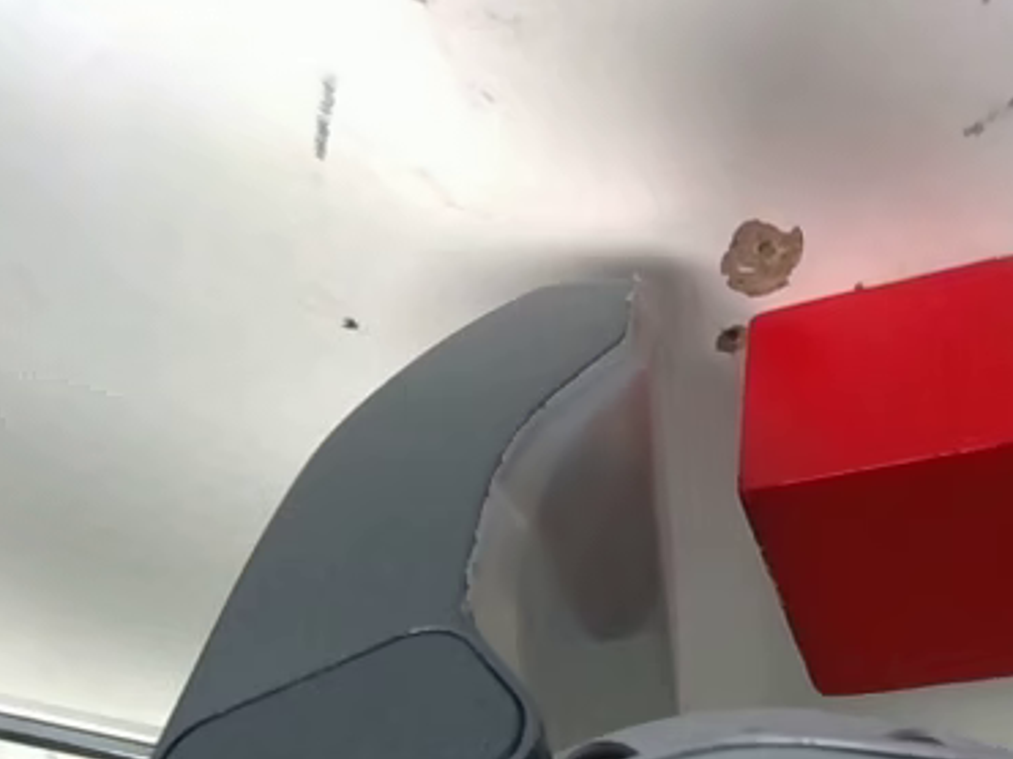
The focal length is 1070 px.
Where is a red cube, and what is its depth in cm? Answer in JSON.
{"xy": [916, 481], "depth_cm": 12.2}
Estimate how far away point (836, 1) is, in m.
0.132
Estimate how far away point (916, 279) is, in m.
0.150
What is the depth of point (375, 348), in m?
0.170
